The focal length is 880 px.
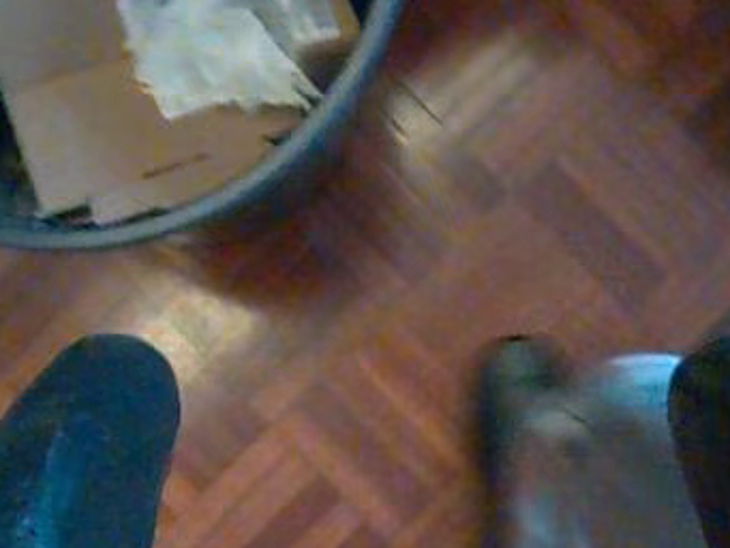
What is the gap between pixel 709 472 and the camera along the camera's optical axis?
0.095m

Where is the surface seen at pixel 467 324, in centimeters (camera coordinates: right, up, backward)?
(7.2, -3.7, -62.2)

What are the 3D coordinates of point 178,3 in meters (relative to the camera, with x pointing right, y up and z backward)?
(-0.105, 0.151, -0.490)

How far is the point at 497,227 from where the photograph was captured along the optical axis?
62.7 centimetres

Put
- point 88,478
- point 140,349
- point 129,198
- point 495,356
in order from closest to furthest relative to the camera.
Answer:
1. point 88,478
2. point 140,349
3. point 129,198
4. point 495,356

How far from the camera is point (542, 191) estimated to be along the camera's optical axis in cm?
62.8

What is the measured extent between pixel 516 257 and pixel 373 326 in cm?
11.5

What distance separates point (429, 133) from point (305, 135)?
0.885 feet

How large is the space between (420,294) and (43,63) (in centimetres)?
29.0

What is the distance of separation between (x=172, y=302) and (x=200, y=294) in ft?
0.070

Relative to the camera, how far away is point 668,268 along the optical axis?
62.2 cm

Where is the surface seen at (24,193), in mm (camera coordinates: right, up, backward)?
(-209, 48, -525)

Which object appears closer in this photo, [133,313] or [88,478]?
[88,478]

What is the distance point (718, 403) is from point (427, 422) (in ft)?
1.753

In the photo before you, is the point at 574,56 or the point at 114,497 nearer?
the point at 114,497

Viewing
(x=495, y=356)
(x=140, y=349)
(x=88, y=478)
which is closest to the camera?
(x=88, y=478)

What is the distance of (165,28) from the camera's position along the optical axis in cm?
49.5

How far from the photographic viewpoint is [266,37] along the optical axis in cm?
48.7

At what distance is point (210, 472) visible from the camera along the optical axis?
24.34 inches

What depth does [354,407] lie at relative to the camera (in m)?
0.620

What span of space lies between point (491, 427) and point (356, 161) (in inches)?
8.43

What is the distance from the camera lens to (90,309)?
62.9 cm

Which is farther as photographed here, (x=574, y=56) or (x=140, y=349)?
(x=574, y=56)
